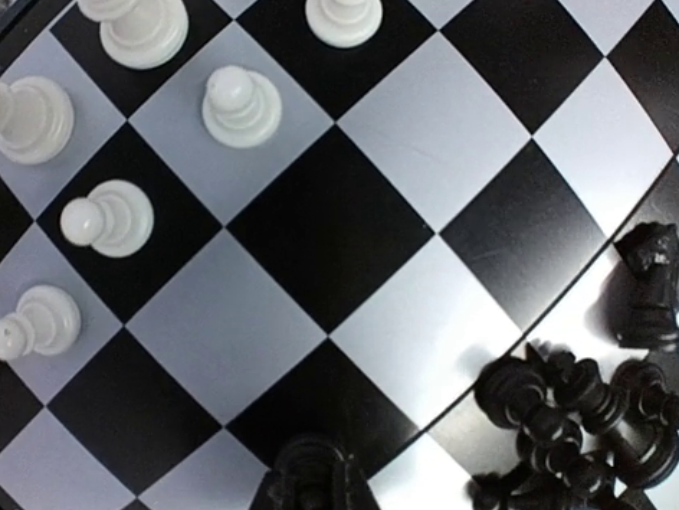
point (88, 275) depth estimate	0.098 m
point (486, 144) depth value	0.103 m
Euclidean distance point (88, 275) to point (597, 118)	0.123 m
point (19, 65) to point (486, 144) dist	0.109 m
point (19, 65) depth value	0.091 m
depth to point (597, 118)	0.105 m
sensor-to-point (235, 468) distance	0.106 m
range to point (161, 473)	0.105 m
